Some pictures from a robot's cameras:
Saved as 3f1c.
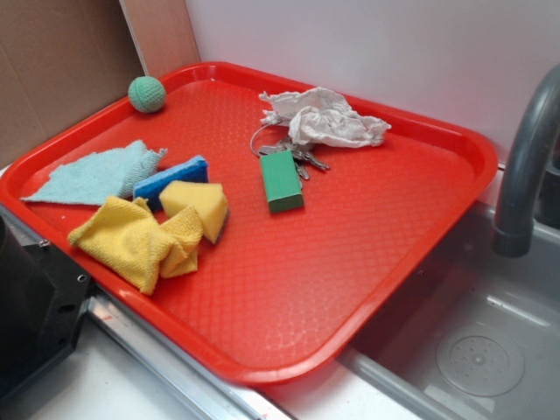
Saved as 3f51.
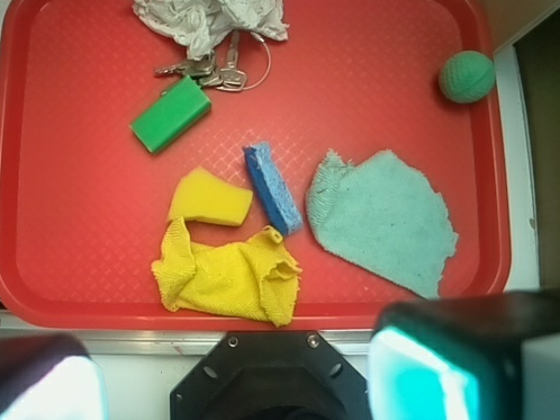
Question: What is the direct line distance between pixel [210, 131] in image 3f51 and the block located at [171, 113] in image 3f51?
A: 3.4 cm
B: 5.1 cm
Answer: A

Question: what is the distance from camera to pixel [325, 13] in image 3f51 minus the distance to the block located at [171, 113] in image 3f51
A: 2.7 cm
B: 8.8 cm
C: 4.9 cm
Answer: C

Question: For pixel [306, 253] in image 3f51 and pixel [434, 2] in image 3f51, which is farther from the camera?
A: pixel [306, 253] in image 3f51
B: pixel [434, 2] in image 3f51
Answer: B

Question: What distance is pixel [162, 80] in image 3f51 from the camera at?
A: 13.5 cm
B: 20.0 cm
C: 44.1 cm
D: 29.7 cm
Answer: D

